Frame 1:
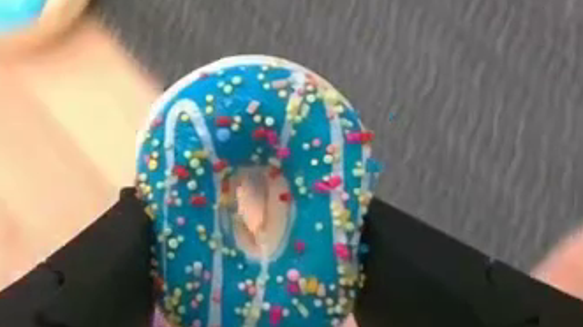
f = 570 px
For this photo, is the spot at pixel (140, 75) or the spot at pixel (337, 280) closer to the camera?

the spot at pixel (337, 280)

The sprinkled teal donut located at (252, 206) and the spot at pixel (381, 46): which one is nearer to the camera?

the sprinkled teal donut located at (252, 206)

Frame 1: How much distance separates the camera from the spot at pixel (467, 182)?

0.223 m

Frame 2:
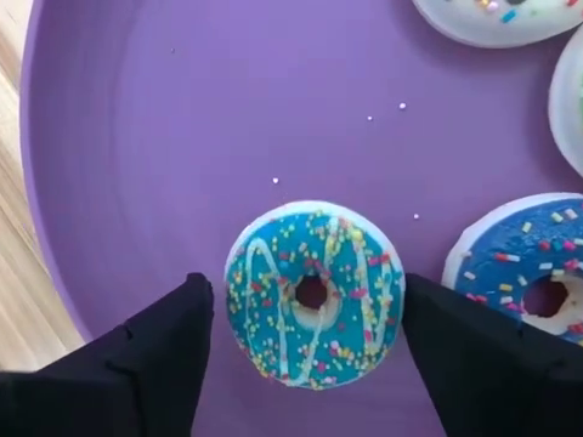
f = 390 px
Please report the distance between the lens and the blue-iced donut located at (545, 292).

0.096 m

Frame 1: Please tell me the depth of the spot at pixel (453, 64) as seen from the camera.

0.226 m

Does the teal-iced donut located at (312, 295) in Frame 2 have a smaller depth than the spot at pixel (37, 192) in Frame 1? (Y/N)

Y

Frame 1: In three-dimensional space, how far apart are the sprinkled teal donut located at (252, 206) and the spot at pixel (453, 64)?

0.151 m

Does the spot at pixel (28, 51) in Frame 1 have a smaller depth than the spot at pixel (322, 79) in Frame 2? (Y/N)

N

